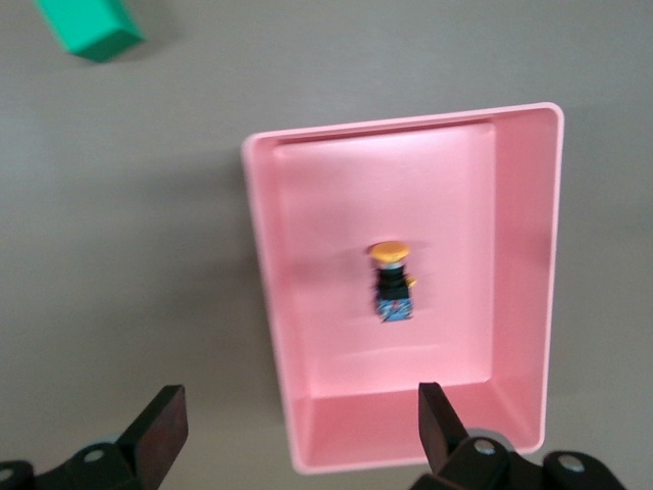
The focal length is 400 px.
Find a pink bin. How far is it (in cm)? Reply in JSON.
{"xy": [461, 186], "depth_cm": 40.8}
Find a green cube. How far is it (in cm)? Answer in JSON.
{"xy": [94, 30], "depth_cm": 32.2}
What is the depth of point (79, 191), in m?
0.407
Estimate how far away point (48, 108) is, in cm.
38.4
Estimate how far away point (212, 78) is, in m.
0.377
